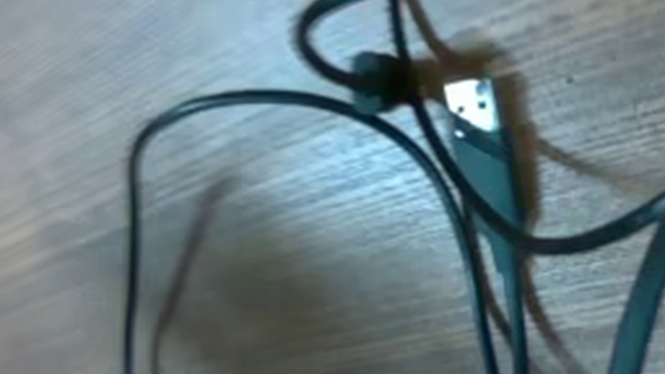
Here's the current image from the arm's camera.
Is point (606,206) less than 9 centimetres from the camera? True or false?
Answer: false
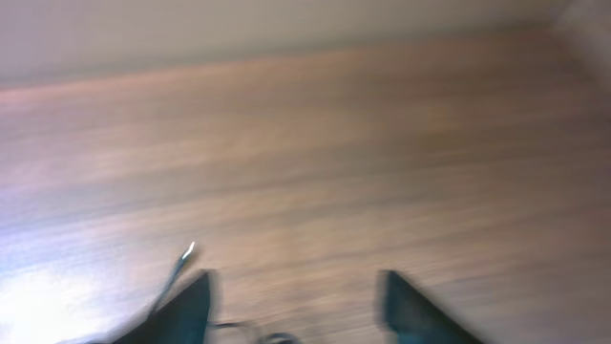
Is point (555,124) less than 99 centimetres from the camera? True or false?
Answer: true
